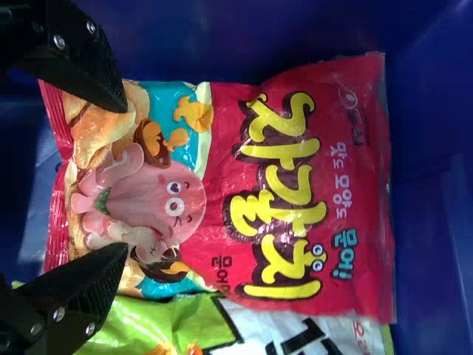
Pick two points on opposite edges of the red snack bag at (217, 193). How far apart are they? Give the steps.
True size ≈ 22.8 cm
Edges: (52, 199), (388, 188)
Apparent size = √((388 - 52)² + (199 - 188)²) = 336 px
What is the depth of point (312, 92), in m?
0.18
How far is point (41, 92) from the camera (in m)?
0.23
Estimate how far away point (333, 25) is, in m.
0.17
